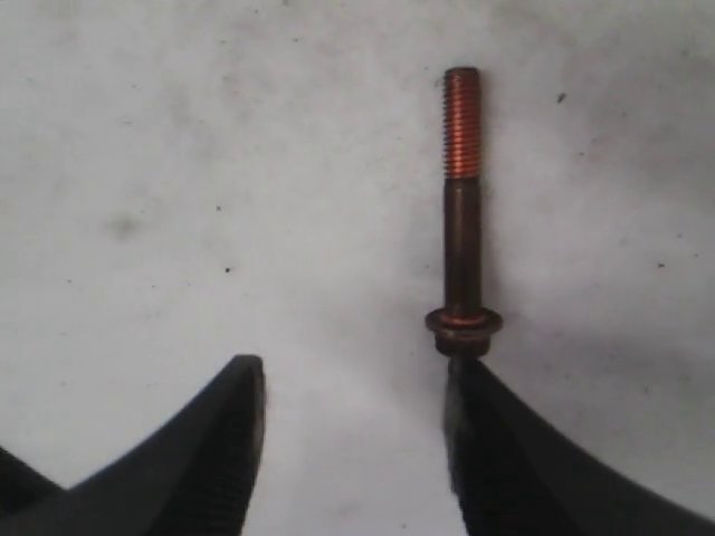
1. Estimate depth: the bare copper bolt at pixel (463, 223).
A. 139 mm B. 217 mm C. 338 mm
A. 139 mm
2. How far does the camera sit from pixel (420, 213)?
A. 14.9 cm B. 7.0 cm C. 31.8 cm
A. 14.9 cm
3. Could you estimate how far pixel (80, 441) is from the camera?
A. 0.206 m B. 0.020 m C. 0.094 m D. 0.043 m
A. 0.206 m
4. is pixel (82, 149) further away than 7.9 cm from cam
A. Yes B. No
A. Yes
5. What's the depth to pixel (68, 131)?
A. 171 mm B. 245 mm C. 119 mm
A. 171 mm
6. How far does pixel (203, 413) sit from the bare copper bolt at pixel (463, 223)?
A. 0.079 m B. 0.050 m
A. 0.079 m
